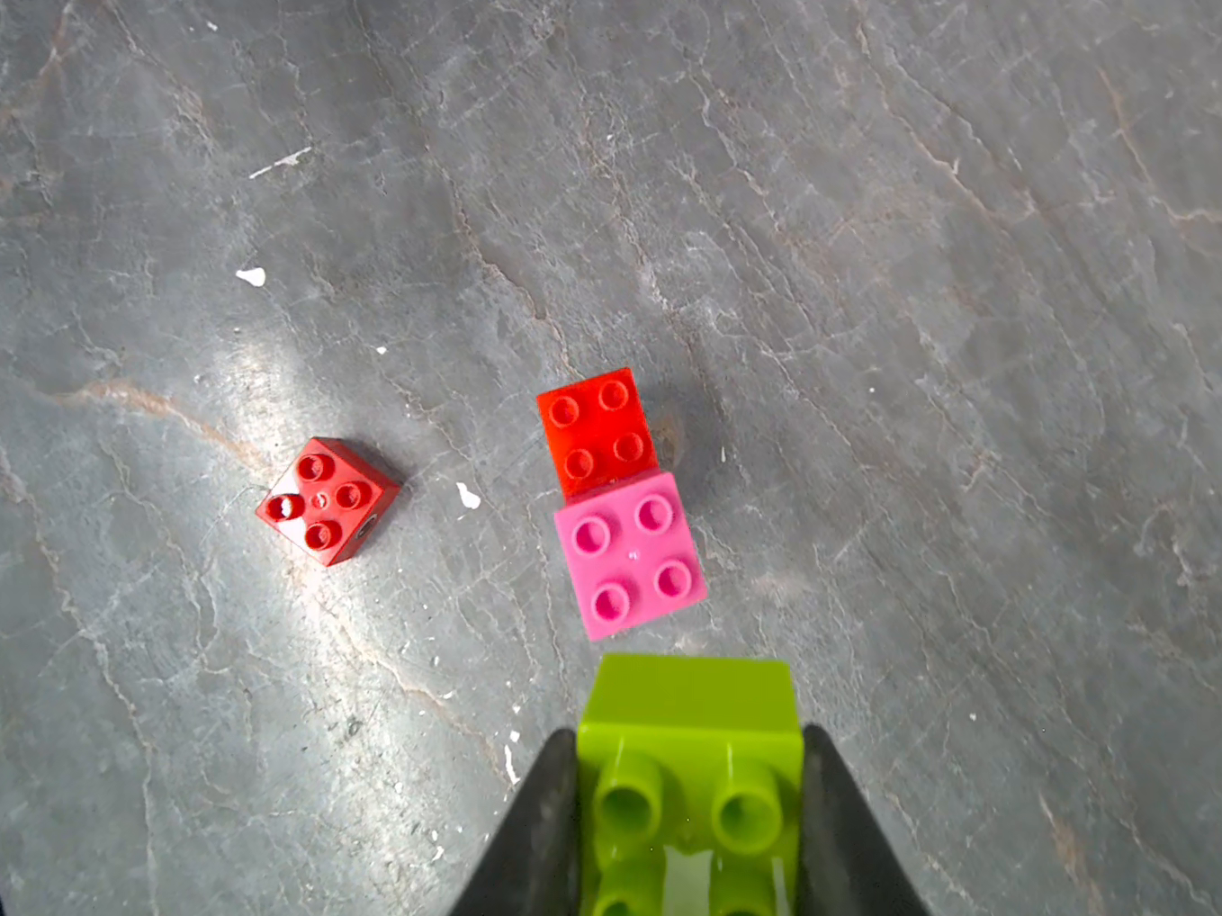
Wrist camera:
Question: Suppose someone stood far beyond both objects, looking straight back toward the camera. Which would be nearer to them, the lime green brick at (688, 732) or the pink brick at (628, 545)?
Answer: the pink brick

Question: Leaving out the nearer of the pink brick at (628, 545) and the lime green brick at (688, 732) to the camera, is the lime green brick at (688, 732) the one left?
Answer: no

